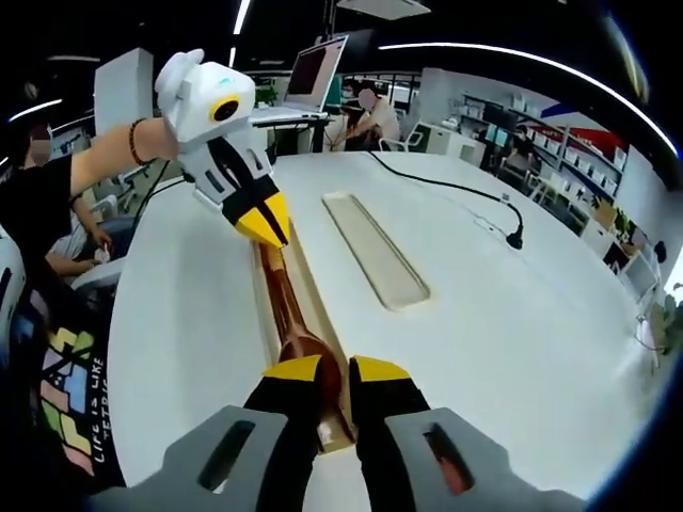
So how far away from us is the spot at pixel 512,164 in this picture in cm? About 287cm.
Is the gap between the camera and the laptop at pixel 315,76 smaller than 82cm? Yes.
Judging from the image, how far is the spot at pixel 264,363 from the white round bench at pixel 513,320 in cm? About 26cm.
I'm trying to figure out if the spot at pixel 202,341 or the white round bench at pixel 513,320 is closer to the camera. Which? The spot at pixel 202,341.
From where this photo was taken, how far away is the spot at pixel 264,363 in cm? About 15cm.
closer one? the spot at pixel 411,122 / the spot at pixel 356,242 The spot at pixel 356,242.
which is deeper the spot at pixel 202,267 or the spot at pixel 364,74 The spot at pixel 364,74.
